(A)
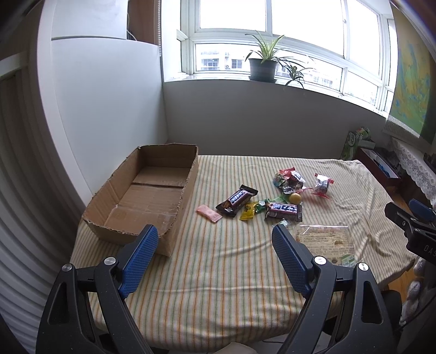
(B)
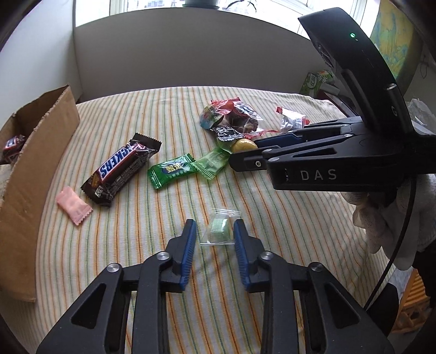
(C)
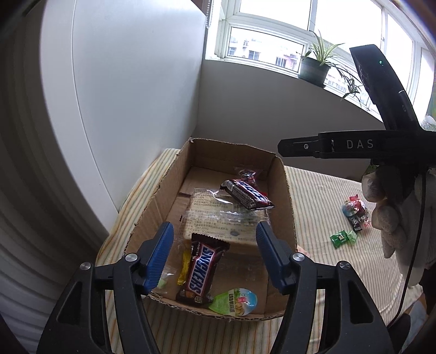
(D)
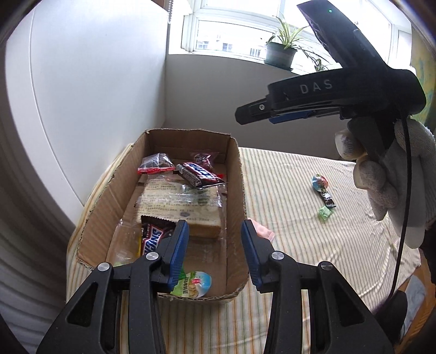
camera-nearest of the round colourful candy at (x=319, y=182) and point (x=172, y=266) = point (x=172, y=266)
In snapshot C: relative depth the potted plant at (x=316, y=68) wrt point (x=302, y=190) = 0.190 m
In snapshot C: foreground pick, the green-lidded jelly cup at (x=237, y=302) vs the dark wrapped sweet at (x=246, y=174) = the green-lidded jelly cup
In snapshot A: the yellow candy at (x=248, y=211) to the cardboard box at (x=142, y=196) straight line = 0.225 m
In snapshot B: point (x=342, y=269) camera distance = 0.114 m
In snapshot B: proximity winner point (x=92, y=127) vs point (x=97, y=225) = point (x=97, y=225)
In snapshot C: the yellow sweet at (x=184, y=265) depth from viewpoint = 0.173 m
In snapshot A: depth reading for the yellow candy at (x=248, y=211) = 0.299 m
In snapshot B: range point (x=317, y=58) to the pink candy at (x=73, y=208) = 1.072 m
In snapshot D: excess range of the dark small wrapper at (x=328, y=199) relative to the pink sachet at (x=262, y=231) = 0.056 m
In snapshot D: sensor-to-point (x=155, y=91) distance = 0.514 m
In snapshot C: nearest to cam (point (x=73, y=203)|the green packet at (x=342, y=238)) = point (x=73, y=203)
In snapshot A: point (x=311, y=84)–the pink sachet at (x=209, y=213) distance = 1.672 m
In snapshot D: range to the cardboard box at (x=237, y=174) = 0.231 m
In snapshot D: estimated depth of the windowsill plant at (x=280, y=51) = 0.524 m
